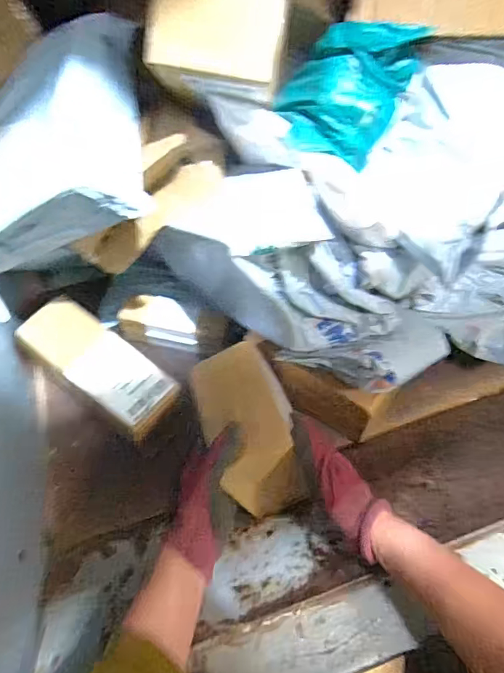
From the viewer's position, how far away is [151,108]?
534 millimetres

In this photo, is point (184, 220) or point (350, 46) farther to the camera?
point (184, 220)

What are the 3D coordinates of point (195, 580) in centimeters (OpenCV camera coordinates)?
(-5.1, 22.2, 42.8)

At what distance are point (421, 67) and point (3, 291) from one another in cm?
59.0

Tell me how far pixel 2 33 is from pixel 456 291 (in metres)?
0.599

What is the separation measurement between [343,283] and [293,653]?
35.8cm

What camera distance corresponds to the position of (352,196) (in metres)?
0.517

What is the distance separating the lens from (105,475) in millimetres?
633

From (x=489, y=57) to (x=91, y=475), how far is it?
65.5cm

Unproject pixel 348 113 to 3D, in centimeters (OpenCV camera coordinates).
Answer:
(9.5, -22.0, 46.4)

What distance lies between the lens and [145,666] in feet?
1.182

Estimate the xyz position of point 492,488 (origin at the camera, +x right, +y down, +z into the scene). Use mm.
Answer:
(273, 172, 532)

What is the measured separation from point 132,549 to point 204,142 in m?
0.479

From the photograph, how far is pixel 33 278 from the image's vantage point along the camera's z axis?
794mm

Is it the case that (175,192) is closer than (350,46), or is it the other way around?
(350,46)

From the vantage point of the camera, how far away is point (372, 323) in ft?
1.795

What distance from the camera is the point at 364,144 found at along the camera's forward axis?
0.469 m

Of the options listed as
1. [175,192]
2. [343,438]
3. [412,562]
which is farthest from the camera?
[343,438]

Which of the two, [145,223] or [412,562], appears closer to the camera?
[412,562]

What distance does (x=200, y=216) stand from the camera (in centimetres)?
56.3

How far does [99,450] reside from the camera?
2.120 feet

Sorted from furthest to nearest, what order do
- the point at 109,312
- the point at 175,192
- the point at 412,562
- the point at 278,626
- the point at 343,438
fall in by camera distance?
the point at 109,312
the point at 343,438
the point at 175,192
the point at 278,626
the point at 412,562

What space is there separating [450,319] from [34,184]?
0.549m
